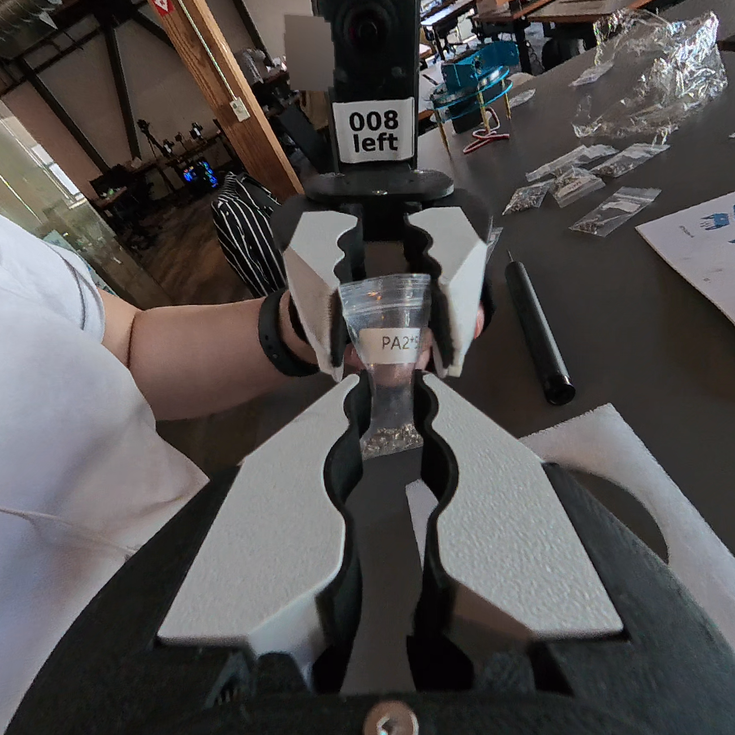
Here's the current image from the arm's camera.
Q: does the spot at pixel (359, 403) exceed 17 cm in distance from the camera
Yes or no?
A: No.
Q: What's the depth of the spot at pixel (327, 466) in this frame?
A: 9.4 cm.
Q: Check whether the distance from the camera to the spot at pixel (295, 404) is below 22 cm. Yes or no?
A: No.
Q: Say the depth of the spot at pixel (379, 464).
A: 28.3 cm.
